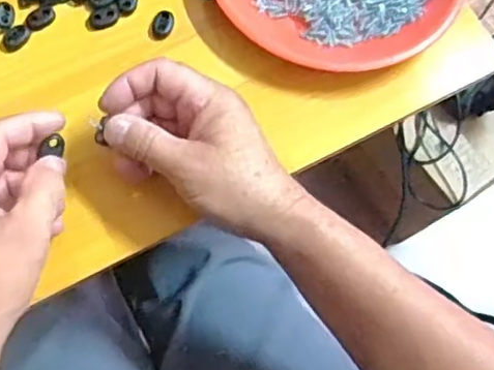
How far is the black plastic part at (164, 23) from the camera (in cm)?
47.6
